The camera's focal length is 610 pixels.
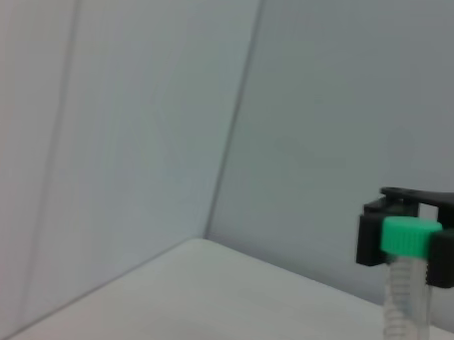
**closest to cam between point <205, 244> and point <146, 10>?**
point <146, 10>

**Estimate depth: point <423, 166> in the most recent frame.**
~789 millimetres

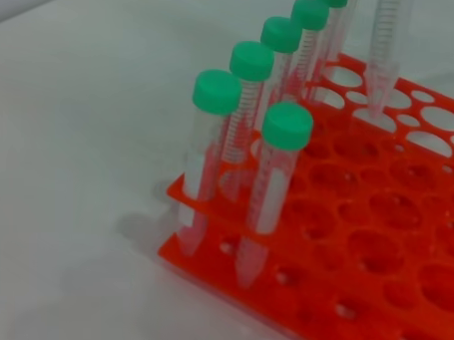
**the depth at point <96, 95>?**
~433 millimetres

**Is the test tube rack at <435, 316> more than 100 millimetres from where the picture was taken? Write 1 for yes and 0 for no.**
1

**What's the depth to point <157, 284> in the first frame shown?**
~697 millimetres

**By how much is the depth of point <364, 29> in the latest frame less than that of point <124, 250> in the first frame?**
94 millimetres

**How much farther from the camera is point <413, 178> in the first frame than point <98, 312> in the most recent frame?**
495 millimetres

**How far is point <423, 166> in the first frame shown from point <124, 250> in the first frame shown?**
~395 millimetres

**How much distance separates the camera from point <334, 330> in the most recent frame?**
~306 millimetres

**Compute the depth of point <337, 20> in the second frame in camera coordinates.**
~382 millimetres

